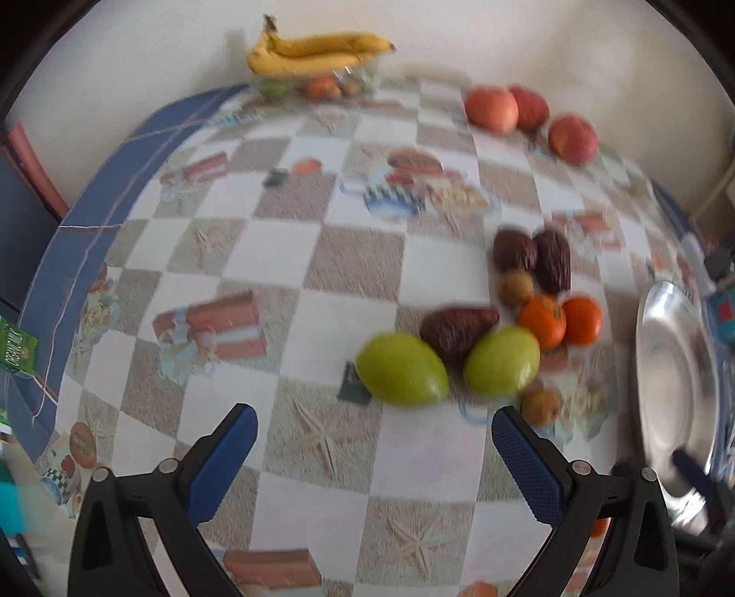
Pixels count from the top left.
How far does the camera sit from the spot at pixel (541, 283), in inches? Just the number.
7.6
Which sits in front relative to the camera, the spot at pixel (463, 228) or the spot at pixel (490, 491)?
spot at pixel (490, 491)
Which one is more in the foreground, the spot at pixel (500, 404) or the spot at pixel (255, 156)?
spot at pixel (500, 404)
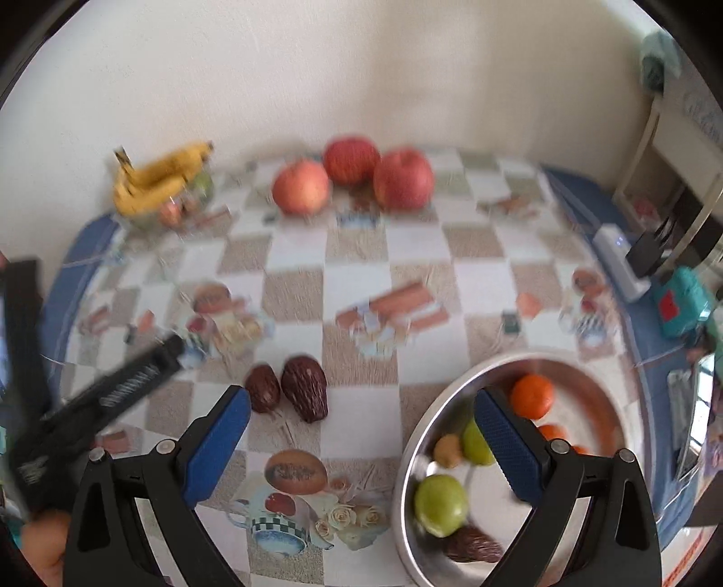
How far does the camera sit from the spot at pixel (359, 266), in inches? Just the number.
11.0
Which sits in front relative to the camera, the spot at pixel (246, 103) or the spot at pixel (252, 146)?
spot at pixel (246, 103)
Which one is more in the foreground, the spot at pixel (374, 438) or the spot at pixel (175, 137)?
spot at pixel (374, 438)
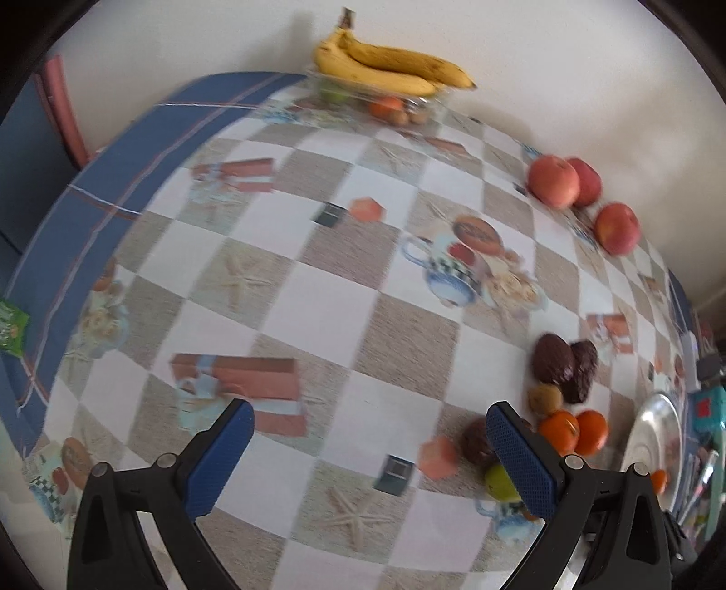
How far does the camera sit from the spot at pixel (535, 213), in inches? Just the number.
10.3
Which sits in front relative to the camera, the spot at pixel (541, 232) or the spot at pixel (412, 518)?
spot at pixel (412, 518)
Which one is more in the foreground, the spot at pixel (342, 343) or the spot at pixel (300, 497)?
spot at pixel (300, 497)
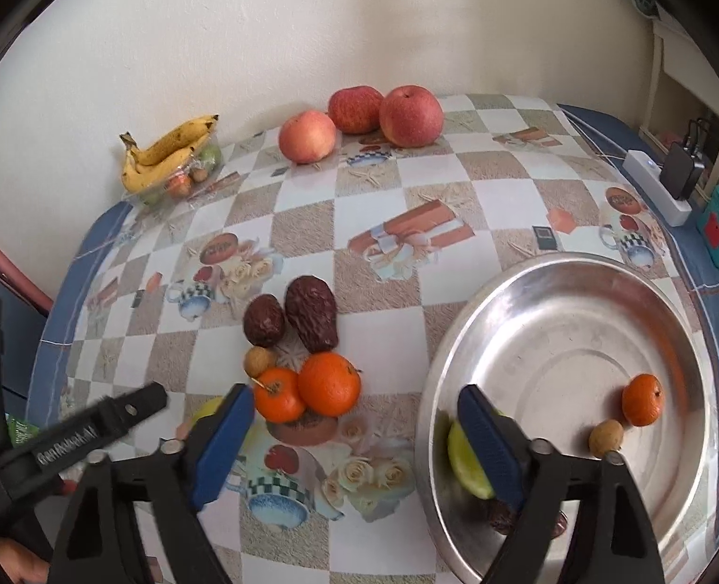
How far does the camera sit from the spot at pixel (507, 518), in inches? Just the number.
3.9
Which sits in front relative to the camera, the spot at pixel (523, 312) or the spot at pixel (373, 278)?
spot at pixel (523, 312)
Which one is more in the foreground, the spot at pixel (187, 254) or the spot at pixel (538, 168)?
spot at pixel (538, 168)
